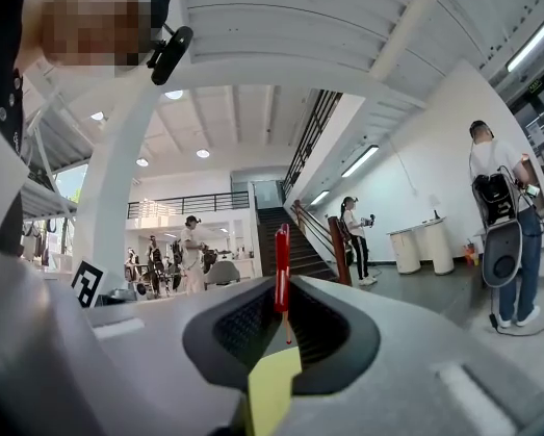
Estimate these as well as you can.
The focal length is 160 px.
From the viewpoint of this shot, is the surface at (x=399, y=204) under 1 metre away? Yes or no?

no

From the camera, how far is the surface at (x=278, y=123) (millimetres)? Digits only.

5894

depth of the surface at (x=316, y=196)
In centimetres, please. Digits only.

474.3

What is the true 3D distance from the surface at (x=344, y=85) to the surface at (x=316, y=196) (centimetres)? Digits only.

368.2

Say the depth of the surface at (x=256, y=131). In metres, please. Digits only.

6.391

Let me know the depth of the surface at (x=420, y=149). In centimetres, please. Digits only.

170.8

